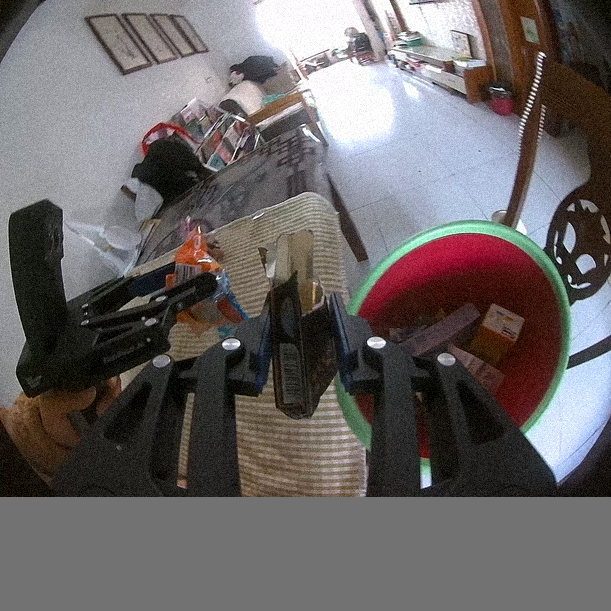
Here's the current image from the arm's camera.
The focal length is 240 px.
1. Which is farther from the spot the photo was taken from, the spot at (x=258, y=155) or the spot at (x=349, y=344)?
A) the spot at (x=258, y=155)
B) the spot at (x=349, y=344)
A
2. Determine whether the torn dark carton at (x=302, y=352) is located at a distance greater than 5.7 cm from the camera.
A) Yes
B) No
A
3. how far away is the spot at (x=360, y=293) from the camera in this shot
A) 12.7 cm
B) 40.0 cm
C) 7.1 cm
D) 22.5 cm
D
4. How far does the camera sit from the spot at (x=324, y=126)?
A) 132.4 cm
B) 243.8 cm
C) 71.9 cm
B
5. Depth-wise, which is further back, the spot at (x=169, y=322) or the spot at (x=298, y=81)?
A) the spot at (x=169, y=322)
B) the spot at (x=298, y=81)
B
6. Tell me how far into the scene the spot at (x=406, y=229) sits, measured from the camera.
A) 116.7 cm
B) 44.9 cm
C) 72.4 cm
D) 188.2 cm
A
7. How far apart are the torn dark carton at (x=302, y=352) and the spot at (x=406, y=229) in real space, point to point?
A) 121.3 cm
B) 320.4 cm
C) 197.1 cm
A
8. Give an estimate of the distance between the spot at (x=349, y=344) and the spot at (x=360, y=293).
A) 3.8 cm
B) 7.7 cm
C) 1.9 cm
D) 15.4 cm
D
